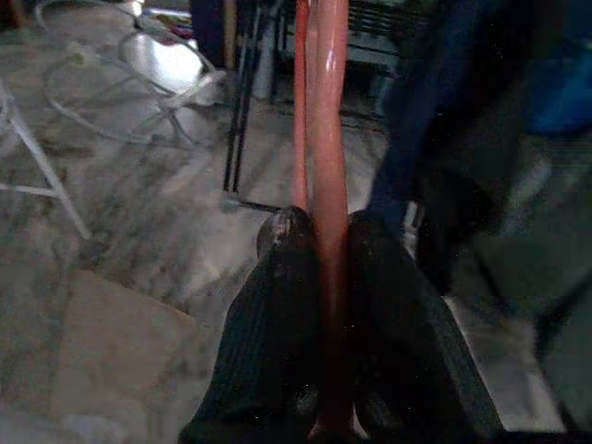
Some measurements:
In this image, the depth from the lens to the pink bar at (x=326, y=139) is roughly 8.2cm.
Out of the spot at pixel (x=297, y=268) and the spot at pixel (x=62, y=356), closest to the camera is the spot at pixel (x=297, y=268).
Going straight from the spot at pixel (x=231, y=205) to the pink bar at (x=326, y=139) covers 98.8cm.
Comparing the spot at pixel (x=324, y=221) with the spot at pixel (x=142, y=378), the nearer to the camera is the spot at pixel (x=324, y=221).
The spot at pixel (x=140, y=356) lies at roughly 74.7cm from the camera.
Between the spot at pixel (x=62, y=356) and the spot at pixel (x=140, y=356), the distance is 14.7cm.
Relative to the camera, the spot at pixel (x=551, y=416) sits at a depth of 78.6cm.
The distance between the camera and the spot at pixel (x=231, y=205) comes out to 105.1cm.
